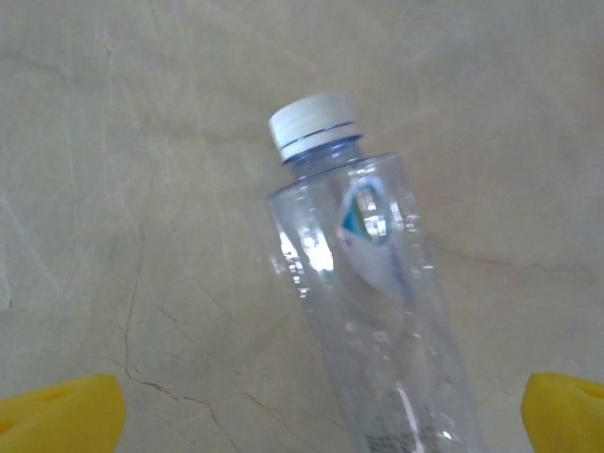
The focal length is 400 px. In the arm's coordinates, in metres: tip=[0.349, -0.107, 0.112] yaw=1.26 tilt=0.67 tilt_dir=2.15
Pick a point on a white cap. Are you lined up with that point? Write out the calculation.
White cap: pixel (315, 121)
Where the gripper would land, going straight down: (229, 336)
Offset right in the picture ≈ 0.018 m
Offset up in the picture ≈ 0.080 m
Picture right, in the arm's axes = (cos(yaw), sin(yaw)) = (cos(1.26), sin(1.26)) = (0.306, 0.952)
Picture up, in the arm's axes = (-sin(yaw), cos(yaw)) = (-0.952, 0.306)
Move = offset right · picture right + offset up · picture up = 0.018 · (0.306, 0.952) + 0.080 · (-0.952, 0.306) = (-0.071, 0.042) m
Goal = tip + move = (0.349, -0.107) + (-0.071, 0.042) = (0.278, -0.065) m
Distance to move = √((-0.071)² + 0.042²) = 0.082 m
Lined up (within 0.02 m)? 0.082 ≥ 0.02, so no
